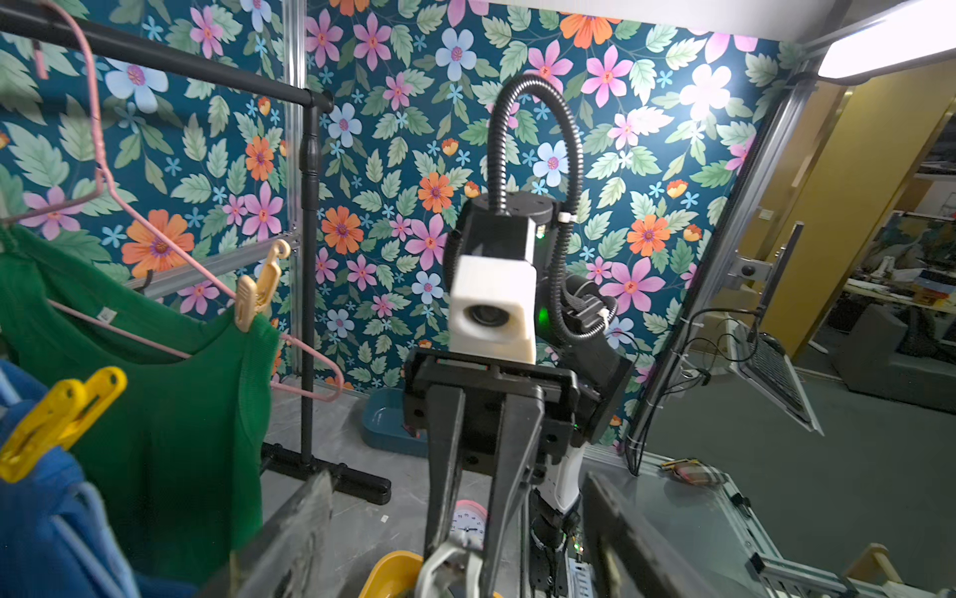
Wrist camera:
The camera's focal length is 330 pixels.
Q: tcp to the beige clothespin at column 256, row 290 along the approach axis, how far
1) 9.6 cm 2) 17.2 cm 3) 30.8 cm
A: 2)
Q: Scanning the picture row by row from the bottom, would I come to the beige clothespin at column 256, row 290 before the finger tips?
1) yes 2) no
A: 2)
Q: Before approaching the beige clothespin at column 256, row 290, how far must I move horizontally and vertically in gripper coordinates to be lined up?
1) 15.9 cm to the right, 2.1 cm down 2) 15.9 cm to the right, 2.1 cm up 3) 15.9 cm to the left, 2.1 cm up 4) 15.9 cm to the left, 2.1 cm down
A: 4)
